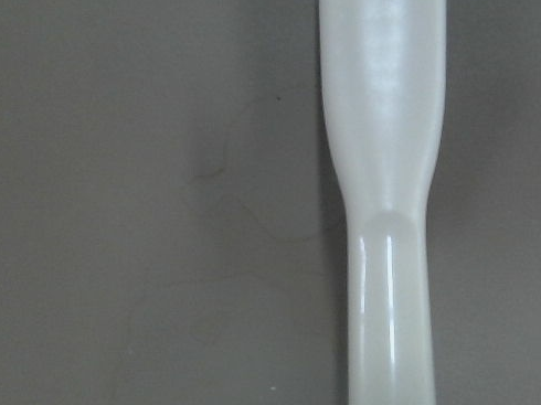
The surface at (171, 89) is 0.0 inches above the work surface.
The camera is 9.2 inches above the work surface.
